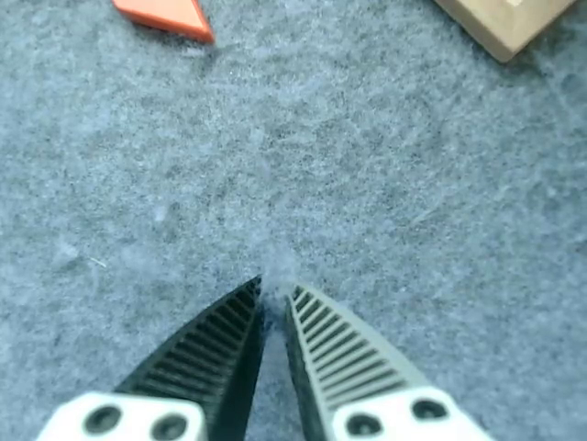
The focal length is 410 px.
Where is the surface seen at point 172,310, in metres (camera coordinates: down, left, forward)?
(0.030, 0.040, 0.137)

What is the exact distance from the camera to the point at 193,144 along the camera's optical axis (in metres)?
0.139

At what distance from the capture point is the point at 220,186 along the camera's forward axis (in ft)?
0.449

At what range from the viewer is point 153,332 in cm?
13.7

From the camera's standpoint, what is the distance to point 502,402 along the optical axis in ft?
0.404

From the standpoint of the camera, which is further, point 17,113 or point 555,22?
point 17,113

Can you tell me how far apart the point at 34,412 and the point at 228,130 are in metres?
0.116

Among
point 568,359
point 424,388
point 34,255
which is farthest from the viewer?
point 34,255

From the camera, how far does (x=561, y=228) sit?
0.407ft

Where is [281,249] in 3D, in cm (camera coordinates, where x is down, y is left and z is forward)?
(0.9, 0.4, 13.3)

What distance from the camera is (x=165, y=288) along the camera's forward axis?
0.451ft

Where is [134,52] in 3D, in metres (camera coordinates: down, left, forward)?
(-0.058, 0.055, 0.143)

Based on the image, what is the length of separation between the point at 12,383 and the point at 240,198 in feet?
0.334

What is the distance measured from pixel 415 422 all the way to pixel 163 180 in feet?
0.346

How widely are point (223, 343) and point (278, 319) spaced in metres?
0.035

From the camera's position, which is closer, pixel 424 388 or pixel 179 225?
pixel 424 388

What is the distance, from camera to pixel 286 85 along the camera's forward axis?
136mm

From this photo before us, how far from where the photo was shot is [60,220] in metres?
0.143

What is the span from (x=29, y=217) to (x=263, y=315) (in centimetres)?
8.9

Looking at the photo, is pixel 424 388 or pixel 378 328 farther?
pixel 378 328

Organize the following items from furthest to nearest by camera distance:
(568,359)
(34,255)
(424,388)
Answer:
1. (34,255)
2. (568,359)
3. (424,388)

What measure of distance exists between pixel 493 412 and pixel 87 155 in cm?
15.4

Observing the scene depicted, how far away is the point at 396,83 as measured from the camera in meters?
0.132
